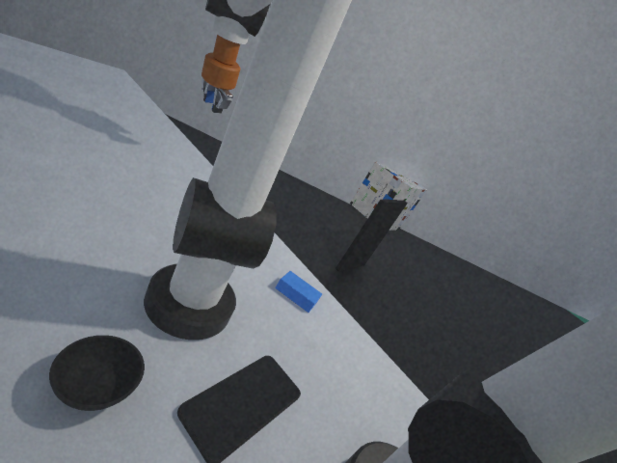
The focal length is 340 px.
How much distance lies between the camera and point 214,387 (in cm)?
41.6

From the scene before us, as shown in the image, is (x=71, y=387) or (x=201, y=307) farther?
(x=201, y=307)

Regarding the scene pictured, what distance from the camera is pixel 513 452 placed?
0.256 metres

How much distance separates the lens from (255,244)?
0.419m

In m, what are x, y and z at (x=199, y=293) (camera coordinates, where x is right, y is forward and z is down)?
(-0.144, 0.453, 0.082)

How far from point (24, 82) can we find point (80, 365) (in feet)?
2.747

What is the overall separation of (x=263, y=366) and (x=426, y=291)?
2287mm

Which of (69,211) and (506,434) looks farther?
(69,211)

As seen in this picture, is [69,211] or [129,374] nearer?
[129,374]

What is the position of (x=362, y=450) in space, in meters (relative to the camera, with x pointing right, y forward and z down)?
(0.064, 0.407, 0.260)

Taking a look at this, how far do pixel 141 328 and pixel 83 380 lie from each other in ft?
0.304

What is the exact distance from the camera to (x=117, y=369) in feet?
1.253

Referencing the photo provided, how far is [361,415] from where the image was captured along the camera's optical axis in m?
0.495

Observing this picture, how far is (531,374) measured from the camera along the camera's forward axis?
0.896 feet

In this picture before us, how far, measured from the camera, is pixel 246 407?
41.4cm

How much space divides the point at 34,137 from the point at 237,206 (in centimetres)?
56.0

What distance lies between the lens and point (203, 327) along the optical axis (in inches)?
17.89
